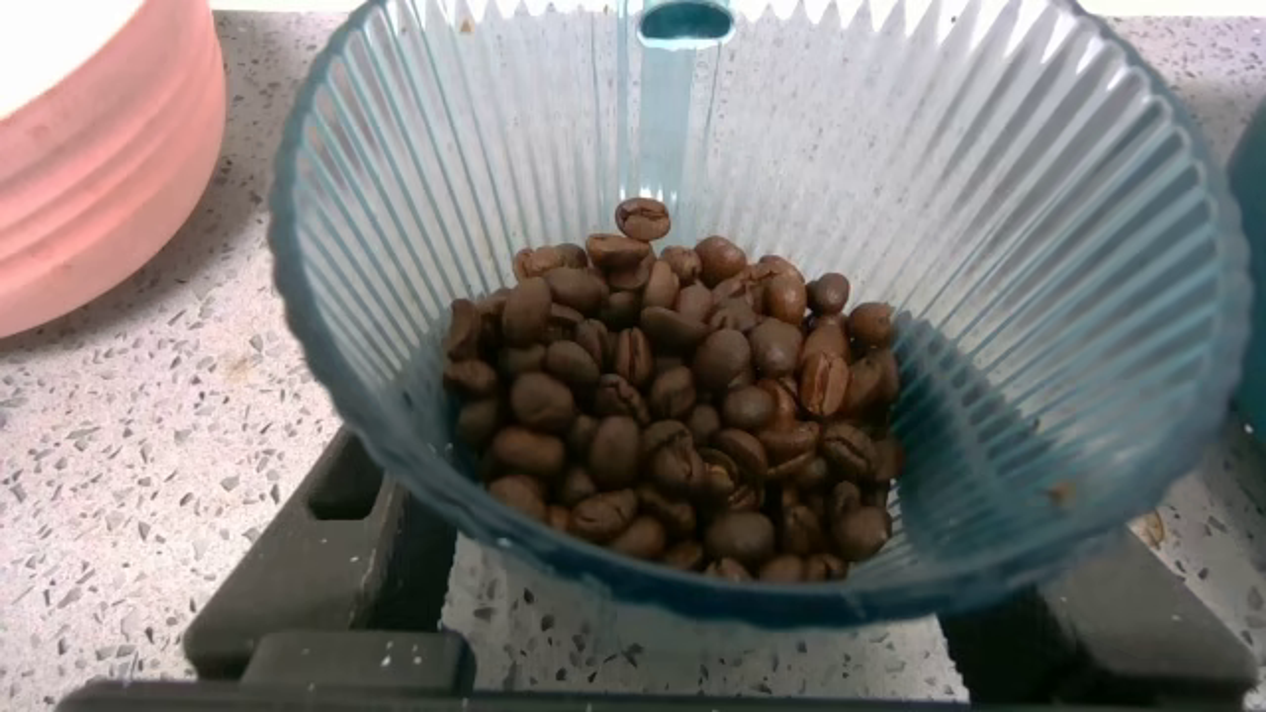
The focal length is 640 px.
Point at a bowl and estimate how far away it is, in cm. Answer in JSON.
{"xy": [938, 147], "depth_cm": 11.1}
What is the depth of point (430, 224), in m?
0.11
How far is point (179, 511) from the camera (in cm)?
14.4
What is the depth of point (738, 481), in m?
0.10
